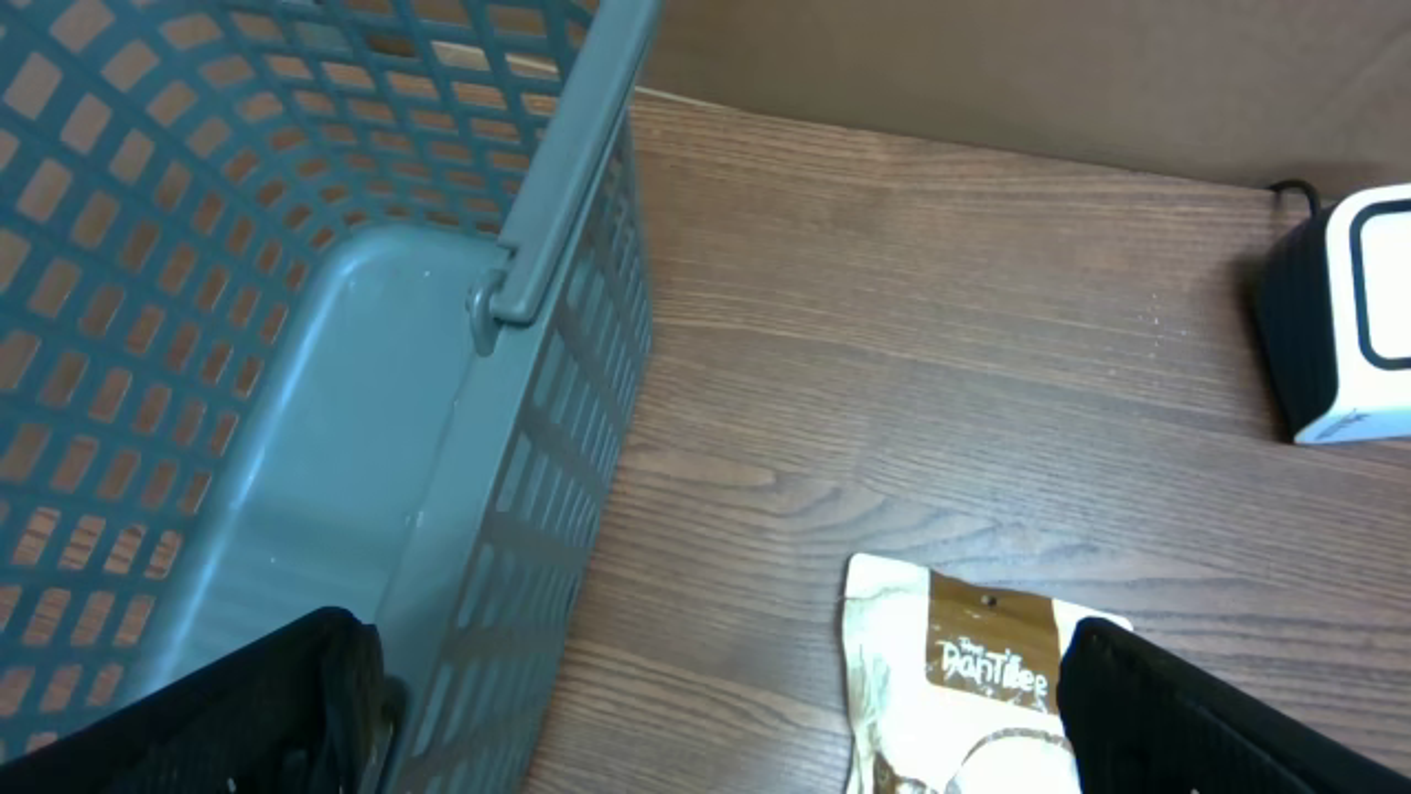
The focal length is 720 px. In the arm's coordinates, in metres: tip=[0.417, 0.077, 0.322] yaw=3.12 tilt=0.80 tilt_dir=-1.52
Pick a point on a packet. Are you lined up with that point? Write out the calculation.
Packet: pixel (953, 642)
Going straight down, the gripper lands at: (748, 653)
Offset right in the picture ≈ 0.107 m
Offset up in the picture ≈ 0.006 m
Picture right, in the arm's axes = (cos(yaw), sin(yaw)) = (cos(3.12), sin(3.12)) = (-1.000, 0.022)
Picture up, in the arm's axes = (-sin(yaw), cos(yaw)) = (-0.022, -1.000)
Move = offset right * picture right + offset up * picture up = 0.107 * (-1.000, 0.022) + 0.006 * (-0.022, -1.000) = (-0.107, -0.004) m
New position = tip + move = (0.417, 0.077) + (-0.107, -0.004) = (0.310, 0.073) m
Length of the move = sqrt((-0.107)^2 + (-0.004)^2) = 0.107 m
Lined up (within 0.02 m)? 0.107 >= 0.02, so no
